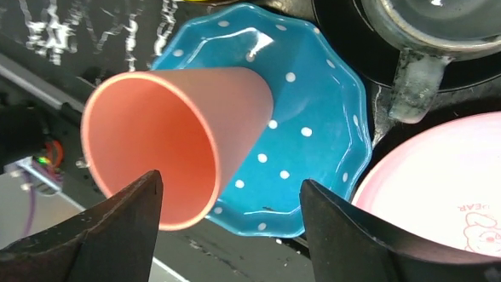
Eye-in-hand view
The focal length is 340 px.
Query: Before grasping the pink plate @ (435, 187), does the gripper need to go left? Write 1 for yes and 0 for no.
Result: 0
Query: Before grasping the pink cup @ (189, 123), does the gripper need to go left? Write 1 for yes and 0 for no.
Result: 1
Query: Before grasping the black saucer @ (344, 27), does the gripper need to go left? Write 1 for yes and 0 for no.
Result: 0
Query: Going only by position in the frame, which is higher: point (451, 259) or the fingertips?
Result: the fingertips
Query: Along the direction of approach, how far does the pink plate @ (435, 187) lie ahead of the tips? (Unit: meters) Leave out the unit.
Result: 0.051
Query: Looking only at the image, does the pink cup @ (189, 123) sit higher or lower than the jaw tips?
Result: higher
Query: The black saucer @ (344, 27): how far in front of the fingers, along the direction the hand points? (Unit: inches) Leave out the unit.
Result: 4.9
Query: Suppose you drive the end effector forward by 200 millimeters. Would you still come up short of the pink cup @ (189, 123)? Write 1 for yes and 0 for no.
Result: 0
